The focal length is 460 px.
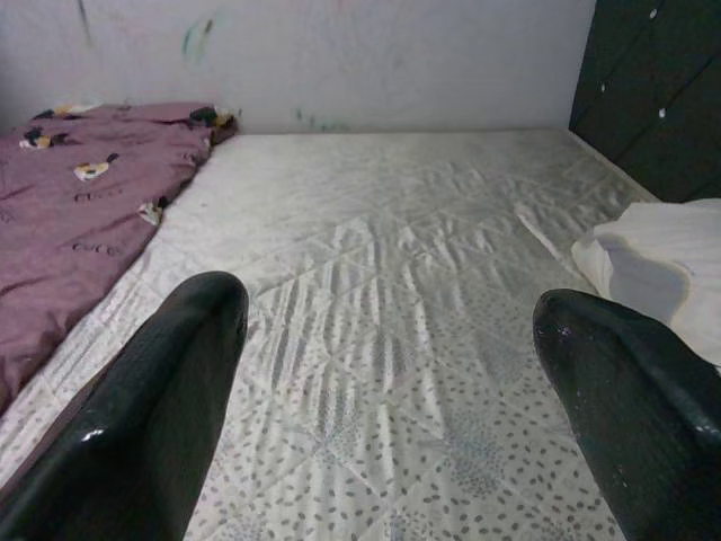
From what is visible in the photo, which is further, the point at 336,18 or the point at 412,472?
the point at 336,18

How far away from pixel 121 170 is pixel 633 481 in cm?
128.2

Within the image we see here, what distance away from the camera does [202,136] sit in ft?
4.34

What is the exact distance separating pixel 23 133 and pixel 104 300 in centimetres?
91.2

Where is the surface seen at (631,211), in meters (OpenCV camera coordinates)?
(0.461, -0.102, 0.787)

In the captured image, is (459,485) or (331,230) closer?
(459,485)

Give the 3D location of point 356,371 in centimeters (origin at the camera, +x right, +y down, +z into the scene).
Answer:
(-1.0, 13.7, 62.3)

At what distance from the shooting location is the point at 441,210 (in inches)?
40.20

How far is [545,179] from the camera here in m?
1.15

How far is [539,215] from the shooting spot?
99.7cm

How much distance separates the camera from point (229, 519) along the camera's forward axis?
46.1cm

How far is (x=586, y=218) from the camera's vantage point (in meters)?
0.99

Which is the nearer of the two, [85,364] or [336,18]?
[85,364]

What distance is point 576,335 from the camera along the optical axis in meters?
0.09

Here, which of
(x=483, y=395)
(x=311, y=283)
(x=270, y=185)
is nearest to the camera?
(x=483, y=395)

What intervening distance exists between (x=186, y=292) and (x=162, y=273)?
809mm

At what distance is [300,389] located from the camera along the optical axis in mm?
600

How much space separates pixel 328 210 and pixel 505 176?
475 millimetres

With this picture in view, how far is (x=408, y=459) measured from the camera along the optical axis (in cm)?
51.3

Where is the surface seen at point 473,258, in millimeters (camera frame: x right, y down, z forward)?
(205, -22, 858)

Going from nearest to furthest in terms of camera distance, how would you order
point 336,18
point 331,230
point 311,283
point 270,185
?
1. point 311,283
2. point 331,230
3. point 270,185
4. point 336,18

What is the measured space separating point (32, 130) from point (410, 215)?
1163 millimetres

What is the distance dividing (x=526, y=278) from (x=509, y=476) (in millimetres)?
394
